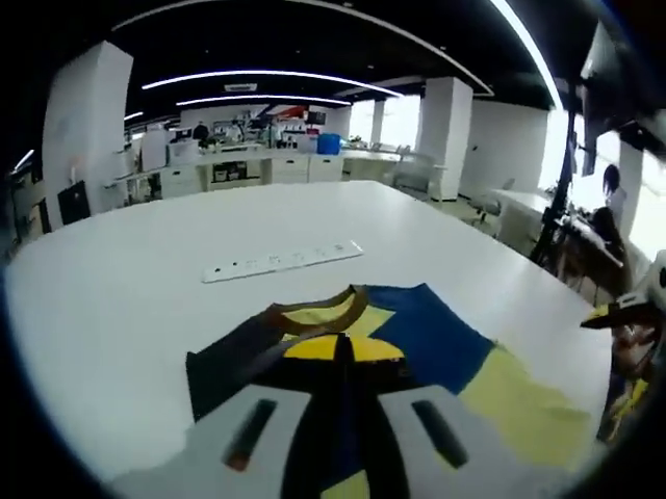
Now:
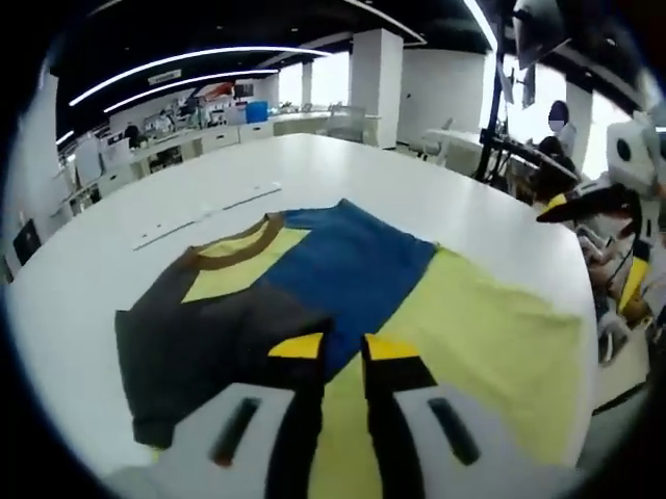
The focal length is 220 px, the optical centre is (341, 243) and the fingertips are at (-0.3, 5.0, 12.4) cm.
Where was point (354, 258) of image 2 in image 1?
[428, 346]
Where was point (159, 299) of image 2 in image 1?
[237, 352]
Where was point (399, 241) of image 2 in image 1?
[465, 335]
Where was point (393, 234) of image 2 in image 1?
[462, 327]
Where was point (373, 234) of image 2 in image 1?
[446, 325]
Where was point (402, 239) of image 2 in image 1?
[468, 333]
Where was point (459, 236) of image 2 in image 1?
[513, 332]
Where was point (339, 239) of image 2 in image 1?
[418, 326]
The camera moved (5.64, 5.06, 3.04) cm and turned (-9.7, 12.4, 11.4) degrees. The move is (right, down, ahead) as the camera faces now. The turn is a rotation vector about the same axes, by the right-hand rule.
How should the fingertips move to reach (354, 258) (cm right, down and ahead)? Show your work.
Same point in image 1: (428, 346)
Lens distortion: too large to triangulate
Depth ≈ 22.9 cm
Right of the camera = (x - centre x) · depth / focal length = (354 - 341) · 22.9 / 220 = 1.4 cm
Down from the camera = (y - centre y) · depth / focal length = (258 - 243) · 22.9 / 220 = 1.6 cm
From the fingertips = (right, down, depth) - fingertips = (1.4, 1.6, 22.9) - (-0.3, 5.0, 12.4) = (1.7, -3.4, 10.5) cm
Would the fingertips close on that exact spot? no
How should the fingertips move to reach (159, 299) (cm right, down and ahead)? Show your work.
Same point in image 1: (237, 352)
Lens distortion: too large to triangulate
Depth ≈ 16.4 cm
Right of the camera ≈ -18.9 cm
Down from the camera ≈ 5.8 cm
From the fingertips = (right, down, depth) - fingertips = (-18.9, 5.8, 16.4) - (-0.3, 5.0, 12.4) = (-18.6, 0.8, 4.0) cm
Would the fingertips close on that exact spot? no
